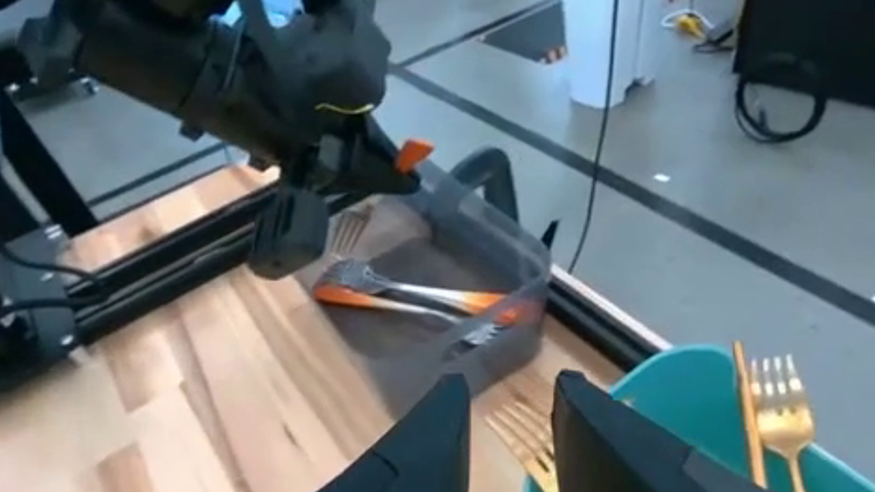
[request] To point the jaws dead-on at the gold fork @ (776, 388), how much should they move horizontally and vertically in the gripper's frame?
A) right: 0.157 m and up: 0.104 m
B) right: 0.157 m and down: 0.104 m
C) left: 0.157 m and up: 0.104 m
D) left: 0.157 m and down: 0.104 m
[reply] B
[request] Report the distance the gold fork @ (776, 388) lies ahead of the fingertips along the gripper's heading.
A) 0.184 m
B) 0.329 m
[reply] A
